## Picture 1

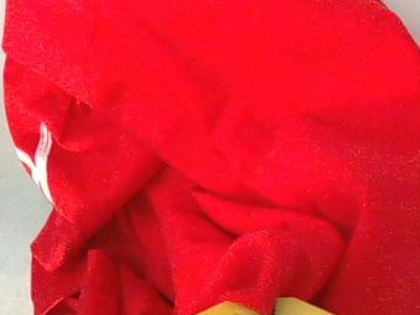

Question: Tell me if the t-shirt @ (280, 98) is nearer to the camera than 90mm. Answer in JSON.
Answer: {"estimate": false}

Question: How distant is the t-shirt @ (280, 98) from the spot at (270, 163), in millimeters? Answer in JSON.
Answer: {"estimate_mm": 31}

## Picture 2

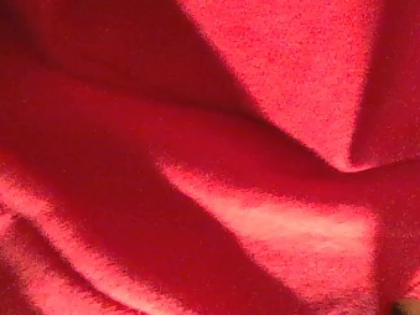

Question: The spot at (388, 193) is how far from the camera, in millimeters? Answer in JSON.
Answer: {"estimate_mm": 90}

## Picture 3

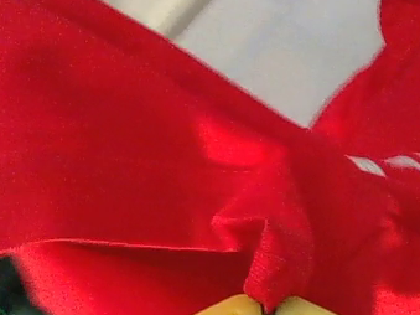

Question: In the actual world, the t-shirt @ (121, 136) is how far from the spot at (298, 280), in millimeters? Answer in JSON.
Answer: {"estimate_mm": 53}

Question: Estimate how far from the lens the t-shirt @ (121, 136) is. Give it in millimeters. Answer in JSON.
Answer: {"estimate_mm": 116}

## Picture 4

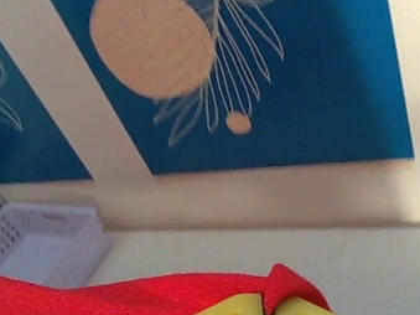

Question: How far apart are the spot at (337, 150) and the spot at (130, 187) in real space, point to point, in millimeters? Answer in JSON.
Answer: {"estimate_mm": 376}

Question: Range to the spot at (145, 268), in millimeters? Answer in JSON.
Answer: {"estimate_mm": 844}

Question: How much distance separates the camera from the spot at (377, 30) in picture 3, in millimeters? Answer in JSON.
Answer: {"estimate_mm": 444}

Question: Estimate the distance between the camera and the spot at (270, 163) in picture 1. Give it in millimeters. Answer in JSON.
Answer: {"estimate_mm": 197}

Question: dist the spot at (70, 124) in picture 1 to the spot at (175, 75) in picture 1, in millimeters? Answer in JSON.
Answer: {"estimate_mm": 71}

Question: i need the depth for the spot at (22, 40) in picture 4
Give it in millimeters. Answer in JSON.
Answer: {"estimate_mm": 713}

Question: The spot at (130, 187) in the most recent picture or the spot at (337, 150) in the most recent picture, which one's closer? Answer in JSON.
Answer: {"estimate": "spot at (337, 150) in the most recent picture"}

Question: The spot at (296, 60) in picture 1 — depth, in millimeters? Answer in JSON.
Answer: {"estimate_mm": 207}

